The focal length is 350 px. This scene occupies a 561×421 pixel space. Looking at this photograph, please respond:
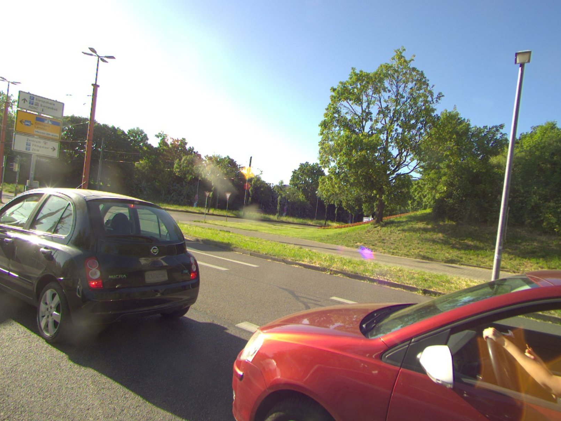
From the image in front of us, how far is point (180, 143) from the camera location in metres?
78.6

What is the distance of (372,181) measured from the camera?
22.2 metres

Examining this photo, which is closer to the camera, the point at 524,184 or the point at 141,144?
the point at 524,184

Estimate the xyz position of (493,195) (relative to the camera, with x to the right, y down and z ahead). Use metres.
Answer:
(12.18, -0.85, 19.42)

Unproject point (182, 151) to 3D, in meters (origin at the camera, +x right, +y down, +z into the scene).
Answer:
(-20.79, -12.10, 74.45)

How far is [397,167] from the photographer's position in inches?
938

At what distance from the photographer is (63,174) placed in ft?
221

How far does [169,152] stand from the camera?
249 ft

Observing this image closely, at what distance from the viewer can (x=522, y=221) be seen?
18274mm

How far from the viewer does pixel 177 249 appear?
13.9 feet

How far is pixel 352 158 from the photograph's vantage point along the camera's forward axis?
19920mm

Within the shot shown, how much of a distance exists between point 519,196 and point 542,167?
9.87 ft

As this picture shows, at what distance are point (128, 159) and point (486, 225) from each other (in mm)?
63361

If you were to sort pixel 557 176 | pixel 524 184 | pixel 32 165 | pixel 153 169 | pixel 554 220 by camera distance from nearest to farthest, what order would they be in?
pixel 554 220, pixel 557 176, pixel 524 184, pixel 32 165, pixel 153 169

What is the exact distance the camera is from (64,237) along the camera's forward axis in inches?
166

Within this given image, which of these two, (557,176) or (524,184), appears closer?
(557,176)

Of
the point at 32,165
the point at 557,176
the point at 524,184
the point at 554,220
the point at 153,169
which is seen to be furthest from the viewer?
the point at 153,169

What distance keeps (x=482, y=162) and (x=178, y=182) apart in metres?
67.6

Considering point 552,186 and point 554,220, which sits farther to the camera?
point 552,186

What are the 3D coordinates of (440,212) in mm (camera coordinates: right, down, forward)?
(10384, 142, 22134)

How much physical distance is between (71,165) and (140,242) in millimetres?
70813

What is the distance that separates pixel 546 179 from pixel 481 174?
3189mm

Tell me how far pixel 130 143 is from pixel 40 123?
54699mm
